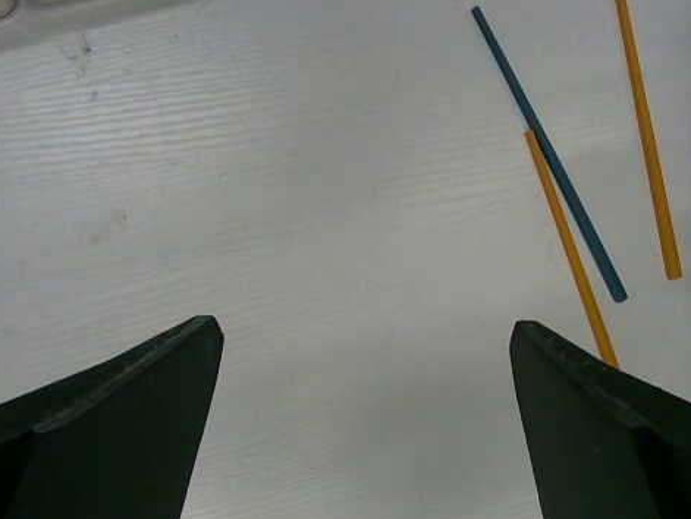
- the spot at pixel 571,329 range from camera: 323 millimeters
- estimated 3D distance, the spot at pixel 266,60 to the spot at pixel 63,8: 96 millimeters
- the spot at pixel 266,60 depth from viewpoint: 294 millimeters
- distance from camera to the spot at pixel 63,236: 284 millimeters
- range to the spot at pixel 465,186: 311 millimeters
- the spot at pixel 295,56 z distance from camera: 296 millimeters
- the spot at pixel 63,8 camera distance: 280 millimeters
